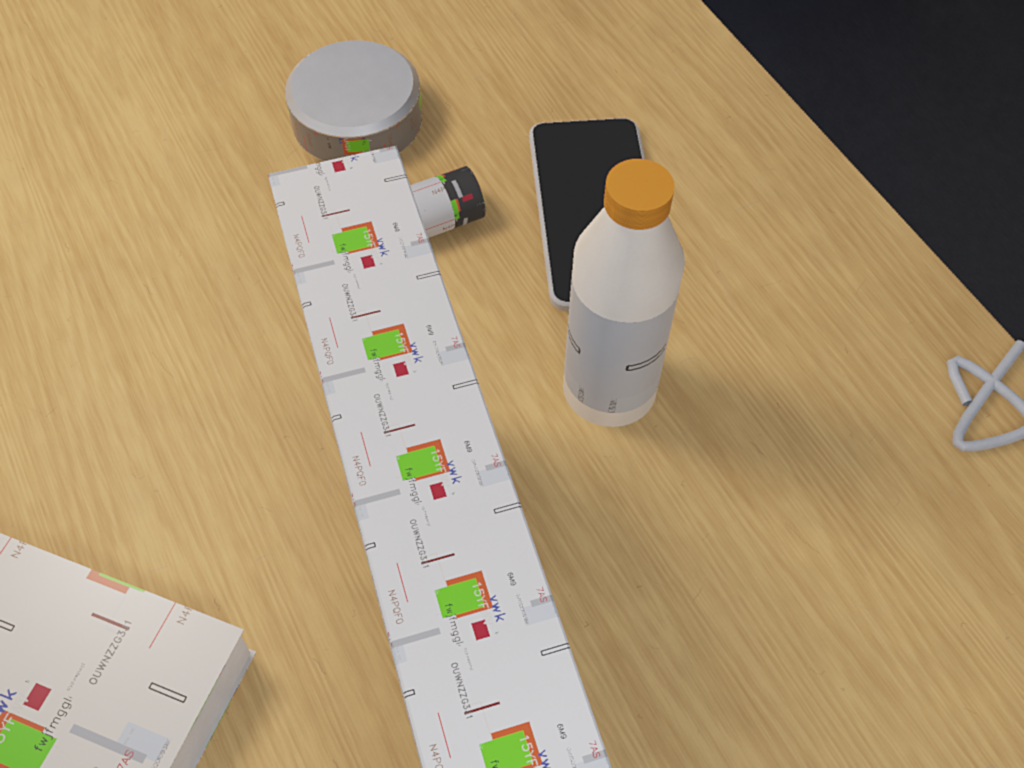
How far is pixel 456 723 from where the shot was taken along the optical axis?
1.125 ft

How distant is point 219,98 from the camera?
0.759 meters

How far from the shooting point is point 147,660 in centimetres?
52.4

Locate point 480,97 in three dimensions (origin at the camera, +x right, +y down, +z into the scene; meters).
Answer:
(-0.021, -0.191, 0.761)

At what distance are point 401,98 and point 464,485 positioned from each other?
1.289 ft

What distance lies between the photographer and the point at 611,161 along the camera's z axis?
72.1 centimetres

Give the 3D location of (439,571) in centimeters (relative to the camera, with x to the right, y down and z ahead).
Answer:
(-2.3, 6.1, 36.9)

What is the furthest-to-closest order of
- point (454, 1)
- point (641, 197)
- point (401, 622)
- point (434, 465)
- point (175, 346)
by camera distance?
point (454, 1) > point (175, 346) > point (641, 197) > point (434, 465) > point (401, 622)

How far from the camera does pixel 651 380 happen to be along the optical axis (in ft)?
1.972

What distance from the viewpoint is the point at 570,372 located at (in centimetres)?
61.0

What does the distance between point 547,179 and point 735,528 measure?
0.252 meters

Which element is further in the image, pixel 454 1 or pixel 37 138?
pixel 454 1

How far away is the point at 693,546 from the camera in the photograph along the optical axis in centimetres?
59.1

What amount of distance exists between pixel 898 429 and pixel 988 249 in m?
1.024

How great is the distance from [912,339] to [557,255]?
212 mm

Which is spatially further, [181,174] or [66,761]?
[181,174]

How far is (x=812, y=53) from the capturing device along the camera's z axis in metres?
1.734
